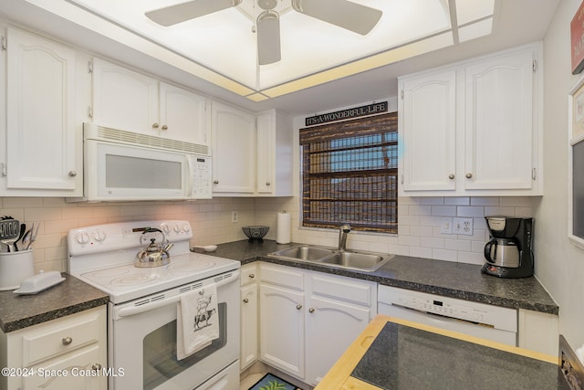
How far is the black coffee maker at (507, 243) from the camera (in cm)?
152.5
